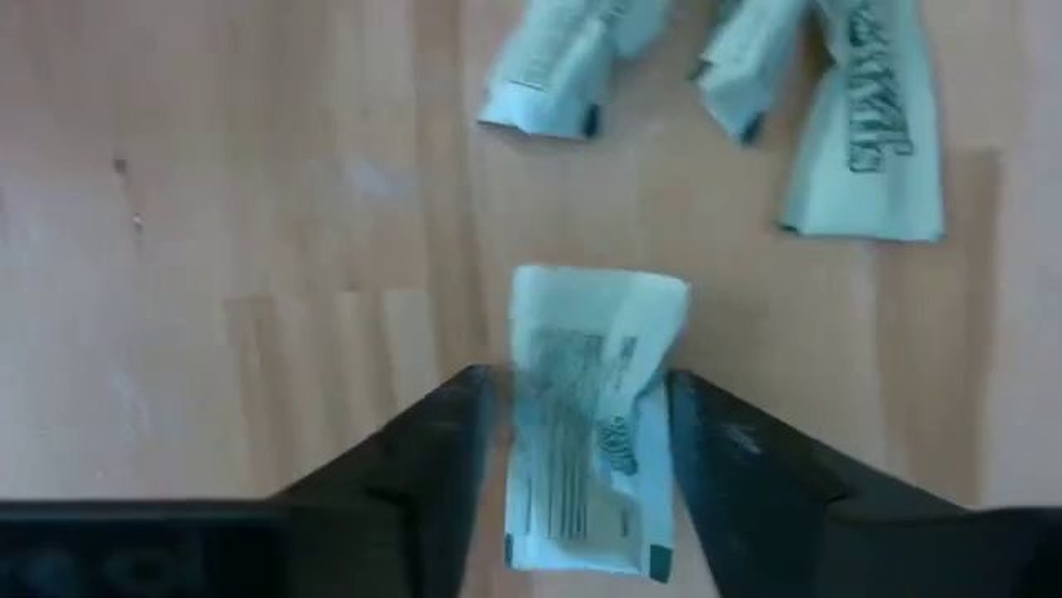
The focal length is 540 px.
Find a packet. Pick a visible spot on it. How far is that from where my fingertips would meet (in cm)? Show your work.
Where the fingertips would meet: at (585, 398), depth ≈ 11.0 cm
Packet: at (594, 318), depth ≈ 10.0 cm
Ahead = object depth - fingertip depth = 10.0 - 11.0 = -1.0 cm
Right of the fingertips ≈ 0.1 cm
Down from the fingertips ≈ -1.6 cm
Straight-line distance = sqrt(ahead^2 + right^2 + down^2) = sqrt((-1.0)^2 + 0.1^2 + (-1.6)^2) = 1.9 cm
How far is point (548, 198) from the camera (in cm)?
10.7
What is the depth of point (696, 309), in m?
0.110
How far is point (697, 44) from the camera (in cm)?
10.8
